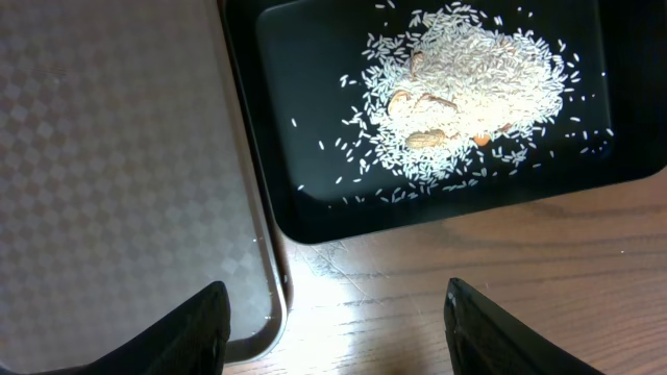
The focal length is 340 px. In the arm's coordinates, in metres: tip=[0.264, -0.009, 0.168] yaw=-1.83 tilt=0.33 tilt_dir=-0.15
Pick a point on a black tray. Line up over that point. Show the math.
Black tray: pixel (297, 40)
Going straight down, the gripper lands at: (340, 207)
Offset right in the picture ≈ -0.034 m
Offset up in the picture ≈ 0.129 m
Picture right, in the arm's axes = (cos(yaw), sin(yaw)) = (cos(-1.83), sin(-1.83)) = (-0.256, -0.967)
Picture up, in the arm's axes = (-sin(yaw), cos(yaw)) = (0.967, -0.256)
Move = offset right × picture right + offset up × picture up = -0.034 × (-0.256, -0.967) + 0.129 × (0.967, -0.256) = (0.133, 0.000) m
Target = tip + move = (0.264, -0.009) + (0.133, 0.000) = (0.397, -0.009) m
Length of the move = √(0.133² + 0.000²) = 0.133 m
Lined up to begin with (within 0.02 m)? 0.133 ≥ 0.02, so no
